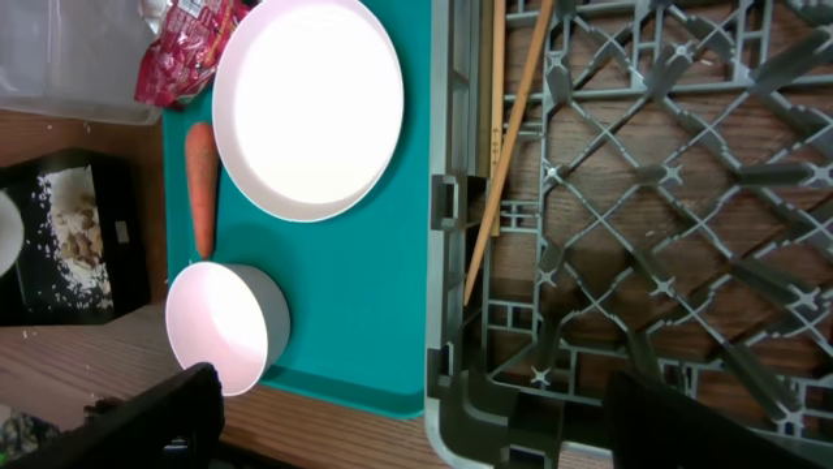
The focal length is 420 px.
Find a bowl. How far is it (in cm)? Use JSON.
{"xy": [227, 310], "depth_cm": 41.4}
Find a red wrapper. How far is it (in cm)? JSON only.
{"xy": [180, 59], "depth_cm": 38.5}
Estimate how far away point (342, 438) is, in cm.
38.7
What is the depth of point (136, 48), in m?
0.387
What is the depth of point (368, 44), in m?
0.332
